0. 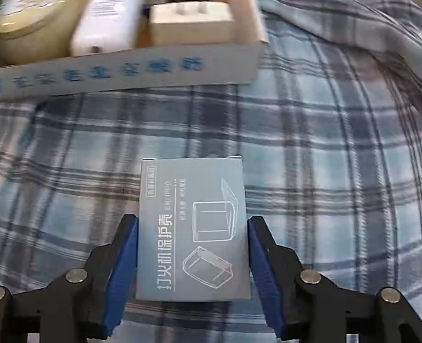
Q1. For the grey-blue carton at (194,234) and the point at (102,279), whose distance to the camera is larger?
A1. grey-blue carton at (194,234)

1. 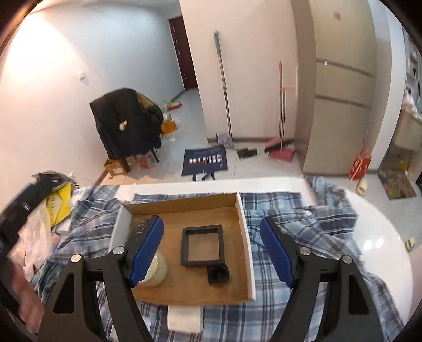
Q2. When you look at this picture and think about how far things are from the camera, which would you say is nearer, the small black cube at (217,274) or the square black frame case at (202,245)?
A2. small black cube

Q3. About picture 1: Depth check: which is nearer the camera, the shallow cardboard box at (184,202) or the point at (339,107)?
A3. shallow cardboard box at (184,202)

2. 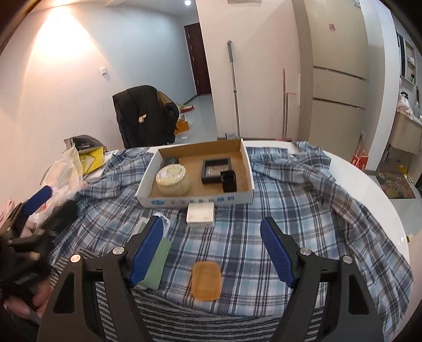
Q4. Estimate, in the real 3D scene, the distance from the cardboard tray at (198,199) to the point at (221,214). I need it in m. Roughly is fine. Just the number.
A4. 0.05

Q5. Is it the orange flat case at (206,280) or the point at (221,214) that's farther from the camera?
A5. point at (221,214)

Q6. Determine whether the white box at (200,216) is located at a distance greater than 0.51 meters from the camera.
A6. No.

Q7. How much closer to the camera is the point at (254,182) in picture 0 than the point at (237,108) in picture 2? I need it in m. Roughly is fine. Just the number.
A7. 1.45

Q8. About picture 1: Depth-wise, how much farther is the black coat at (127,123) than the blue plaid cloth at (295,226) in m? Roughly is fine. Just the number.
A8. 0.96

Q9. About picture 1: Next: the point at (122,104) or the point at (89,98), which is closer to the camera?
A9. point at (122,104)

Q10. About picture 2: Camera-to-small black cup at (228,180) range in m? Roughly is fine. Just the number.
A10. 0.31

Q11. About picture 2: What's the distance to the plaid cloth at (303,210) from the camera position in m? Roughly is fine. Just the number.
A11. 0.27

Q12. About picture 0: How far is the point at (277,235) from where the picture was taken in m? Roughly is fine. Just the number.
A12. 0.14

